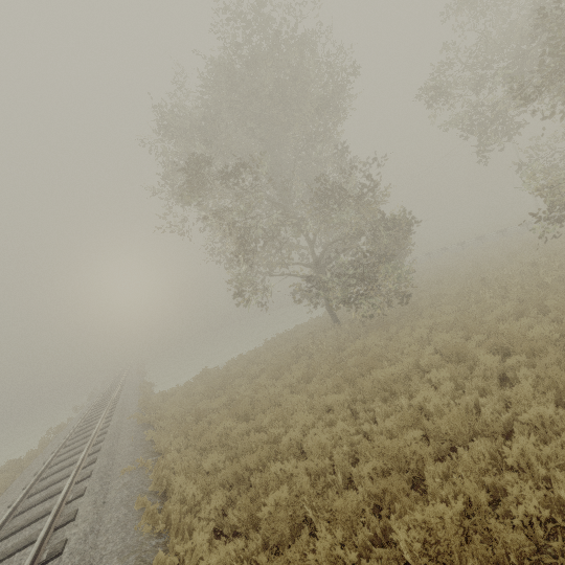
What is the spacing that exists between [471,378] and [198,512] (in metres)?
6.77

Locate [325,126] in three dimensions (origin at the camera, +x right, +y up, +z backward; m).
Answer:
(2.41, 8.59, -18.38)

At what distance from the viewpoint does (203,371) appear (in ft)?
73.4

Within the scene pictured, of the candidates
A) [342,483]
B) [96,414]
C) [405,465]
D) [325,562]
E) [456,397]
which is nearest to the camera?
[325,562]

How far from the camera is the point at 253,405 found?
40.9 ft

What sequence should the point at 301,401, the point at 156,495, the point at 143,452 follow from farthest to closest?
1. the point at 143,452
2. the point at 301,401
3. the point at 156,495

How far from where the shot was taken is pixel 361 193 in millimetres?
15125

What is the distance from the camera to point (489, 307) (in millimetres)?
11434

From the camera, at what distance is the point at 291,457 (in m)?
7.21

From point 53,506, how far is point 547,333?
1312cm

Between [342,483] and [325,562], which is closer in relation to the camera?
[325,562]

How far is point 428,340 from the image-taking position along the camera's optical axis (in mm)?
11867

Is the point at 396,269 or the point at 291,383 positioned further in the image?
the point at 396,269

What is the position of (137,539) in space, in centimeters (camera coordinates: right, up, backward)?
(-268, -477, -625)

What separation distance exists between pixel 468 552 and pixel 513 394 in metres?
3.46

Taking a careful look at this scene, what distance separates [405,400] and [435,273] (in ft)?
60.9

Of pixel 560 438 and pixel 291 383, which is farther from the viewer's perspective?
pixel 291 383

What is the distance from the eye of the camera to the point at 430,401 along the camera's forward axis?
23.2ft

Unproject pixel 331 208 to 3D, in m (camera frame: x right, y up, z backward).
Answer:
(2.34, 3.51, -15.91)

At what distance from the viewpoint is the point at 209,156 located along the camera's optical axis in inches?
574

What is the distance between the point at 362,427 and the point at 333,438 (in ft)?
2.53
